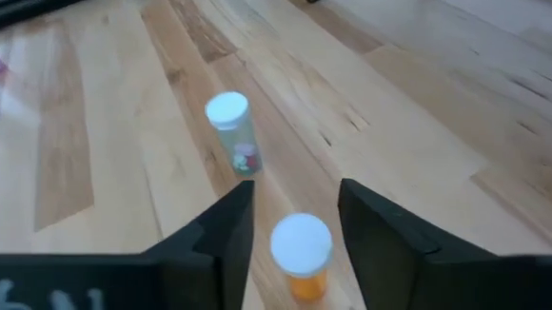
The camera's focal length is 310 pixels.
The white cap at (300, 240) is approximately 3 cm in width.
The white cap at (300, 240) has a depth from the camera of 13 cm.
